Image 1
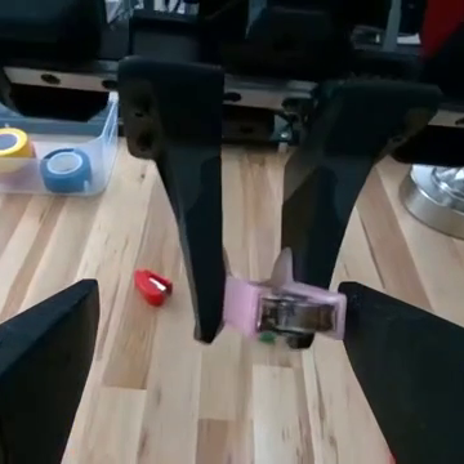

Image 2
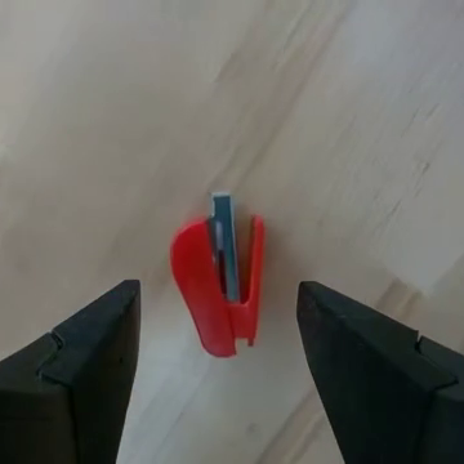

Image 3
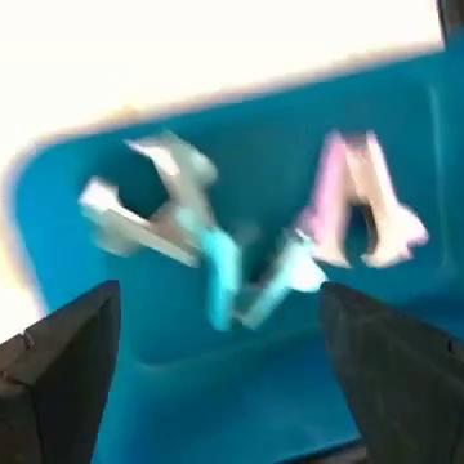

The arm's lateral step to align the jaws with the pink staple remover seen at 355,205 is 3 inches right.
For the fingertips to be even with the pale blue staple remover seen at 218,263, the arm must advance 2 inches.
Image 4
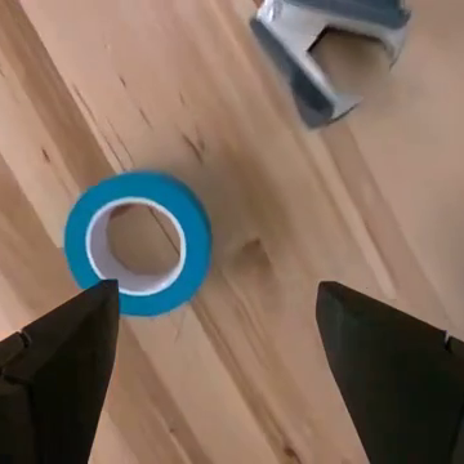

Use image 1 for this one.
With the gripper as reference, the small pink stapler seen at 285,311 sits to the right.
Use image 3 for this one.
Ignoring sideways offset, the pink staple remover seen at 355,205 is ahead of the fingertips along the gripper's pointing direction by 3 inches.
